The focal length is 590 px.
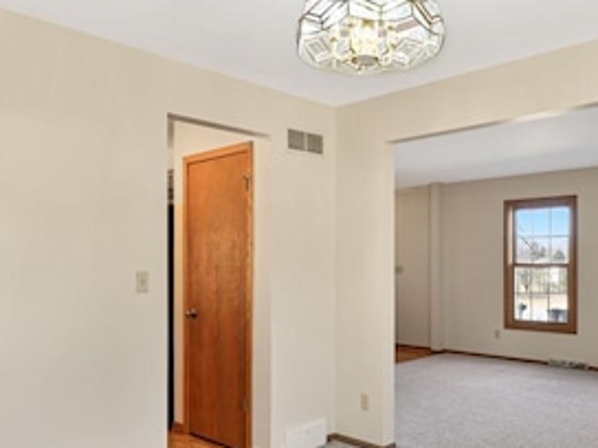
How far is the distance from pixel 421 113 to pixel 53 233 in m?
2.32

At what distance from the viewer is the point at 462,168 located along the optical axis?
23.8 ft

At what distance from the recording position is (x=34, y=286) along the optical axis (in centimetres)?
285

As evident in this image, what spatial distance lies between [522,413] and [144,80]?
404cm

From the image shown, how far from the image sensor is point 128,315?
318 cm

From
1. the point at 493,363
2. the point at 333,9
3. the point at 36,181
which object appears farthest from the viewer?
the point at 493,363

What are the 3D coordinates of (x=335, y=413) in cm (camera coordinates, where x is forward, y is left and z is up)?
(424, -27, -141)

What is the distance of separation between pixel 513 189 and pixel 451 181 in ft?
2.92

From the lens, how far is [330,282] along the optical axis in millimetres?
4285

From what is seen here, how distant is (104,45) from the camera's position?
317 cm

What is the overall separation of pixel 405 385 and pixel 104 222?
4.13m

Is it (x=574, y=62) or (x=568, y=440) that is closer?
(x=574, y=62)

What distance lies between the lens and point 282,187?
3997 mm

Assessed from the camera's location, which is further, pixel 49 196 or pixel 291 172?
pixel 291 172

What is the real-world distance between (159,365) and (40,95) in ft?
5.00

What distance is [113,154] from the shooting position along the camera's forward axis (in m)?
3.16

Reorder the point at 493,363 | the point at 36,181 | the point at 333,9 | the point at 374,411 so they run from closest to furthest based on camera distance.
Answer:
the point at 333,9 → the point at 36,181 → the point at 374,411 → the point at 493,363

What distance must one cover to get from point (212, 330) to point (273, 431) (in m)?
0.91

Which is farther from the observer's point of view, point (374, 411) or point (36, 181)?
point (374, 411)

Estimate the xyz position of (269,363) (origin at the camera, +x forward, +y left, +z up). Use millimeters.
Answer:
(3850, 188, -933)

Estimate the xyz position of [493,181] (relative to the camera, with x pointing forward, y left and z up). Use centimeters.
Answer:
(805, -270, 57)

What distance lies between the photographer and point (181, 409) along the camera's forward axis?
4.61m

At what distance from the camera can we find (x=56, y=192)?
9.68 feet
